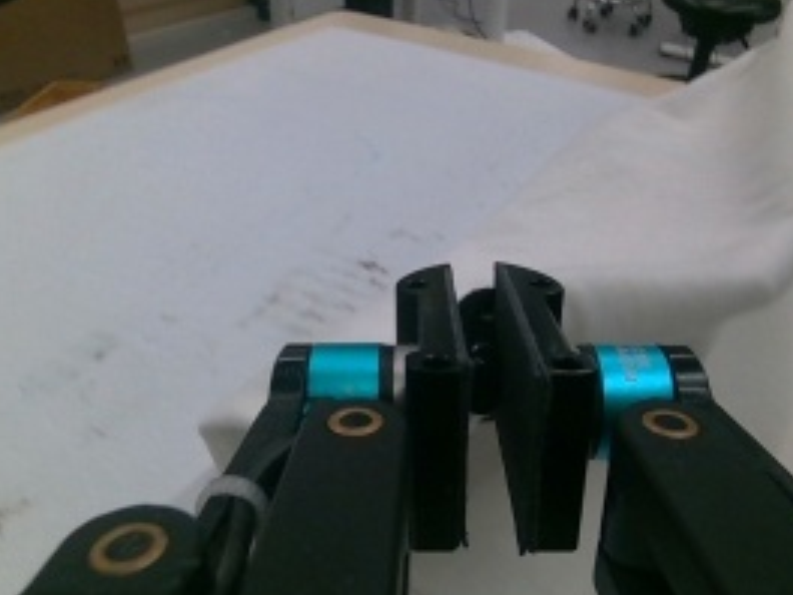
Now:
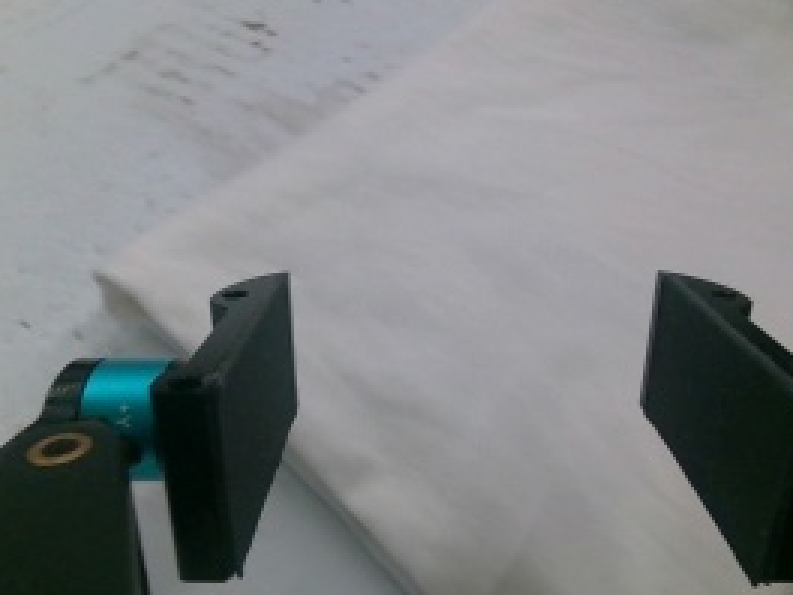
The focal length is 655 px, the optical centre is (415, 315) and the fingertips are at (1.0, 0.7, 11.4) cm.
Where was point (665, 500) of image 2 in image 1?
out of view
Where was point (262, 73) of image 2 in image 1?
[379, 306]
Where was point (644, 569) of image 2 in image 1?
out of view
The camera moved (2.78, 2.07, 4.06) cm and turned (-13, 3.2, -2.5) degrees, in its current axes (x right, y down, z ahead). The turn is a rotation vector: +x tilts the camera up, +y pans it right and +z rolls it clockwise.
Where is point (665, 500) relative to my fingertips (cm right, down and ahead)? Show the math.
In image 1: out of view, so can't triangulate
Estimated depth ≈ 15.7 cm
Right of the camera = (x − centre x) × depth / focal length = (665 − 415) × 15.7 / 655 = 6.0 cm
Down from the camera = (y − centre y) × depth / focal length = (500 − 315) × 15.7 / 655 = 4.4 cm
From the fingertips = (right, down, depth) − fingertips = (6.0, 4.4, 15.7) − (1.0, 0.7, 11.4) = (5.0, 3.7, 4.3) cm
If I closed now, would that point be between the fingertips? no
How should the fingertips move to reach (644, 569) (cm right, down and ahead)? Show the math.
In image 1: out of view, so can't triangulate
Estimated depth ≈ 14.6 cm
Right of the camera = (x − centre x) × depth / focal length = (644 − 415) × 14.6 / 655 = 5.1 cm
Down from the camera = (y − centre y) × depth / focal length = (569 − 315) × 14.6 / 655 = 5.7 cm
From the fingertips = (right, down, depth) − fingertips = (5.1, 5.7, 14.6) − (1.0, 0.7, 11.4) = (4.1, 5.0, 3.2) cm
If I closed now, would that point be between the fingertips? no
